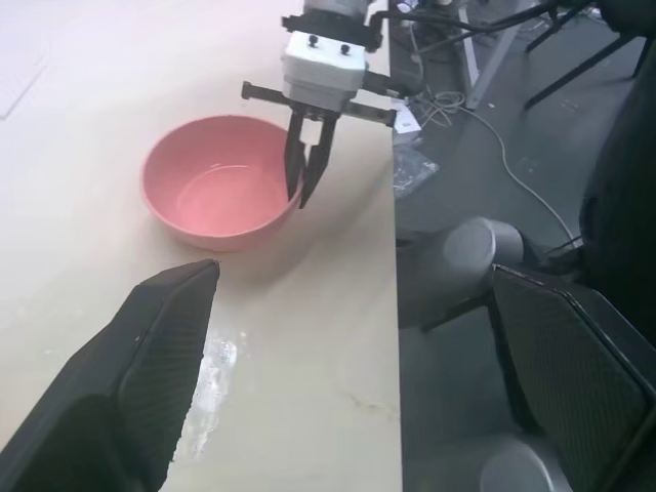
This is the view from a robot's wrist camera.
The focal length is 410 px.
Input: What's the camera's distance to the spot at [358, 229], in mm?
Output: 382 mm.
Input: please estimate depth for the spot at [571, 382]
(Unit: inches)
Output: 2.7 in.
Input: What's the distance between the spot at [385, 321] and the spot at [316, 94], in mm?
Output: 186 mm.
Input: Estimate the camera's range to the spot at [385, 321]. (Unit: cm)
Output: 33.5 cm.
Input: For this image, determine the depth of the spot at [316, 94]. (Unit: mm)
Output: 264 mm.
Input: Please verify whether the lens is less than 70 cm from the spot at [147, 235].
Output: Yes.
